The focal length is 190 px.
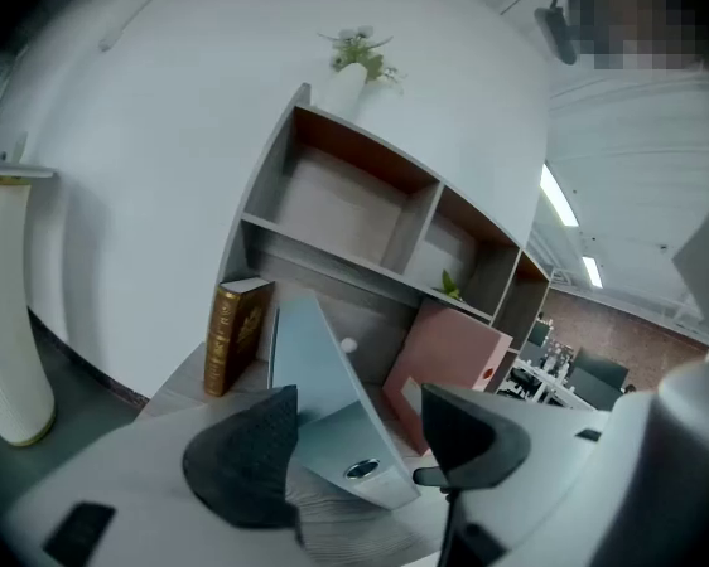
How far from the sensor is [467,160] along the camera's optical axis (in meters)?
0.483

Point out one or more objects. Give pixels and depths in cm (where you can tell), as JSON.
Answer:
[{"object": "table", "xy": [348, 532]}, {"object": "blue binder", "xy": [317, 371]}, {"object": "brown book", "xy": [235, 334], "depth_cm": 29.3}]

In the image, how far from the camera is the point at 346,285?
473 millimetres

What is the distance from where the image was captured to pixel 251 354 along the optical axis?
1.384 feet

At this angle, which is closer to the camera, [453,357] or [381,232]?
[453,357]

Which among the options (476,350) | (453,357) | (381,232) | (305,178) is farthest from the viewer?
(381,232)

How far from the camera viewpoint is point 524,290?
1.877 ft

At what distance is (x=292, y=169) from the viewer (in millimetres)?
390

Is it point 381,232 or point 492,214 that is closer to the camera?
point 381,232

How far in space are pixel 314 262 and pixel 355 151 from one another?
0.848 feet

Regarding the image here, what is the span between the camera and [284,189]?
1.299 feet

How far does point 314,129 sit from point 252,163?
0.172 m

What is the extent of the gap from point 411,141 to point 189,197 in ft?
1.909

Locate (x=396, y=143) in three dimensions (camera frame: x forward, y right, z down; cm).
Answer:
(43.5, 11.0, -37.4)

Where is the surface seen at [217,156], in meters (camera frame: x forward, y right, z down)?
(0.351, -0.324, -0.305)

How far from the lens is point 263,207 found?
14.12 inches

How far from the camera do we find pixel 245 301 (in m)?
0.296

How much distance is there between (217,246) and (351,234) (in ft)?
1.063
